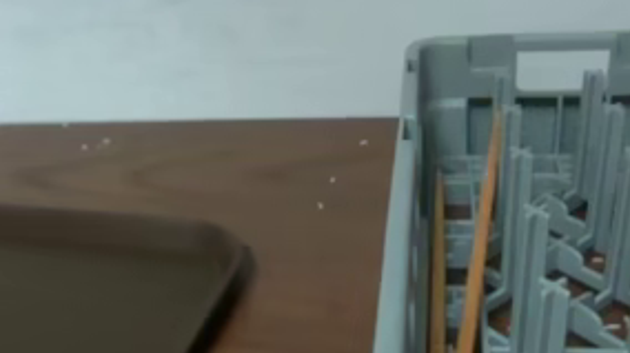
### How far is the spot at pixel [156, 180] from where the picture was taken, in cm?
That's 54.6 centimetres.

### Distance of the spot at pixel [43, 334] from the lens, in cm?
Looks like 39.1 centimetres.

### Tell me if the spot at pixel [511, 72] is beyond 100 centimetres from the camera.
Nope.

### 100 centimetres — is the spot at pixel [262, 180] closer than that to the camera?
Yep.

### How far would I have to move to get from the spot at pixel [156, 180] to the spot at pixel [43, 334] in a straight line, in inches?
I'd say 7.0 inches.

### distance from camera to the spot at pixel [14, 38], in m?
About 0.642 metres from the camera.

